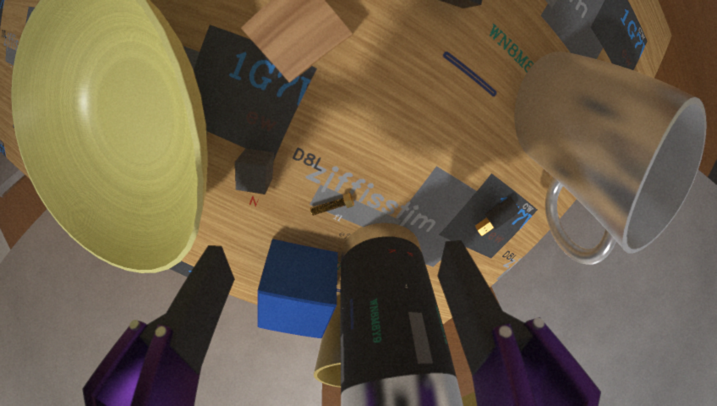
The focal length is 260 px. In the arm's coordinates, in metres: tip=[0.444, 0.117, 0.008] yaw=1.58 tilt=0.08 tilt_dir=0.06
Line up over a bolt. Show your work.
Bolt: at (333, 204)
Going straight down, the gripper lands at: (335, 193)
Error right in the image ≈ -0.001 m
Error up in the image ≈ -0.005 m
Image right, in the arm's axes = (cos(yaw), sin(yaw)) = (cos(1.58), sin(1.58)) = (-0.009, 1.000)
Image up, in the arm's axes = (-sin(yaw), cos(yaw)) = (-1.000, -0.009)
Move = error right × image right + error up × image up = -0.001 × (-0.009, 1.000) + (-0.005) × (-1.000, -0.009) = (0.005, -0.001) m
New position = tip + move = (0.444, 0.117) + (0.005, -0.001) = (0.449, 0.116) m
Length of the move = √(0.005² + (-0.001)²) = 0.005 m
Already lined up (within 0.02 m)? 0.005 < 0.02, so yes
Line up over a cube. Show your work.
Cube: at (297, 289)
Going straight down, the gripper lands at: (335, 193)
Error right in the image ≈ -0.027 m
Error up in the image ≈ -0.047 m
Image right, in the arm's axes = (cos(yaw), sin(yaw)) = (cos(1.58), sin(1.58)) = (-0.009, 1.000)
Image up, in the arm's axes = (-sin(yaw), cos(yaw)) = (-1.000, -0.009)
Move = error right × image right + error up × image up = -0.027 × (-0.009, 1.000) + (-0.047) × (-1.000, -0.009) = (0.047, -0.027) m
New position = tip + move = (0.444, 0.117) + (0.047, -0.027) = (0.491, 0.090) m
Length of the move = √(0.047² + (-0.027)²) = 0.054 m
Already lined up (within 0.02 m)? 0.054 ≥ 0.02, so no
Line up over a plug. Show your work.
Plug: at (498, 216)
Going straight down, the gripper lands at: (335, 193)
Error right in the image ≈ 0.122 m
Error up in the image ≈ -0.016 m
Image right, in the arm's axes = (cos(yaw), sin(yaw)) = (cos(1.58), sin(1.58)) = (-0.009, 1.000)
Image up, in the arm's axes = (-sin(yaw), cos(yaw)) = (-1.000, -0.009)
Move = error right × image right + error up × image up = 0.122 × (-0.009, 1.000) + (-0.016) × (-1.000, -0.009) = (0.015, 0.122) m
New position = tip + move = (0.444, 0.117) + (0.015, 0.122) = (0.459, 0.239) m
Length of the move = √(0.015² + 0.122²) = 0.123 m
Already lined up (within 0.02 m)? 0.123 ≥ 0.02, so no
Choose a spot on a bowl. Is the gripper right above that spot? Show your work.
Bowl: at (112, 128)
Going straight down, the gripper lands at: (335, 193)
Error right in the image ≈ -0.168 m
Error up in the image ≈ 0.068 m
Image right, in the arm's axes = (cos(yaw), sin(yaw)) = (cos(1.58), sin(1.58)) = (-0.009, 1.000)
Image up, in the arm's axes = (-sin(yaw), cos(yaw)) = (-1.000, -0.009)
Move = error right × image right + error up × image up = -0.168 × (-0.009, 1.000) + 0.068 × (-1.000, -0.009) = (-0.066, -0.169) m
New position = tip + move = (0.444, 0.117) + (-0.066, -0.169) = (0.378, -0.052) m
Length of the move = √((-0.066)² + (-0.169)²) = 0.181 m
Lined up (within 0.02 m)? 0.181 ≥ 0.02, so no
